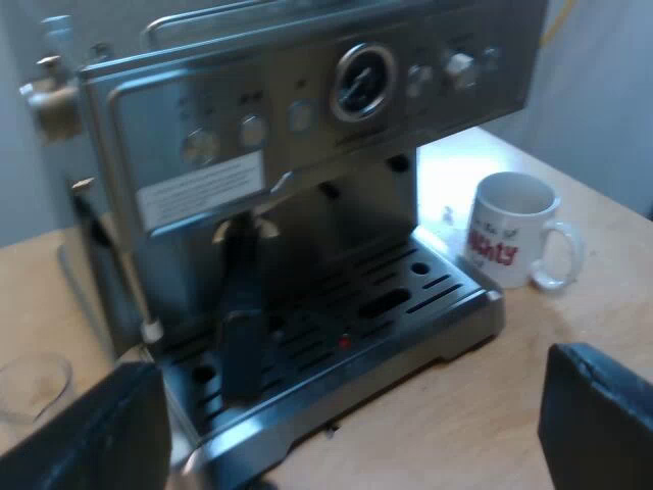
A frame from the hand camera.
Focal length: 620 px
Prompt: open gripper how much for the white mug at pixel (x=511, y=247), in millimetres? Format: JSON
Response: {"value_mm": 105}

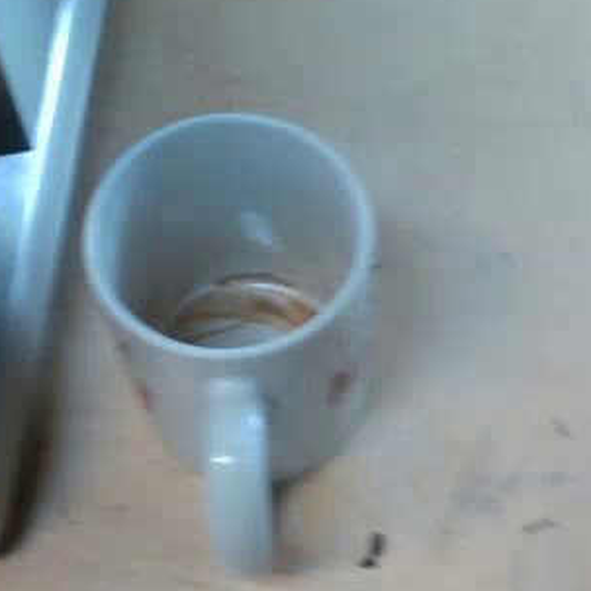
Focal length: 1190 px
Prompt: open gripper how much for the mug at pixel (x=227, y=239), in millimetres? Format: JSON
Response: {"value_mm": 79}

